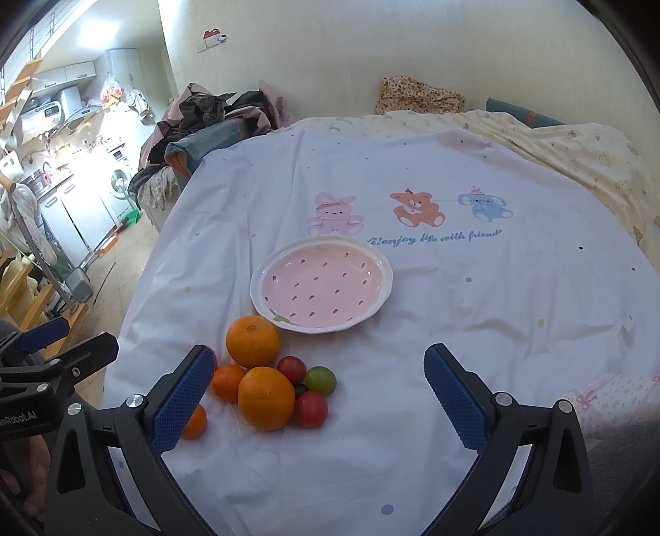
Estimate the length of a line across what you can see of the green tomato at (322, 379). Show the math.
Physical span: about 3.3 cm
Edges: (306, 373), (336, 386)
Span in pixels = sqrt((336 - 306)^2 + (386 - 373)^2) = 33 px
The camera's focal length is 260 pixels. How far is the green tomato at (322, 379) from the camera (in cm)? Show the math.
Depth = focal length * physical span / span in pixels = 260 * 3.3 / 33 = 26.0 cm
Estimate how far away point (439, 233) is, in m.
0.409
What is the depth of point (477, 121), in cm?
87.5
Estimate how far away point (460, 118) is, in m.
0.956
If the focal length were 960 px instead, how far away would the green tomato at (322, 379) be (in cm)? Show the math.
Depth = focal length * physical span / span in pixels = 960 * 3.3 / 33 = 96.0 cm
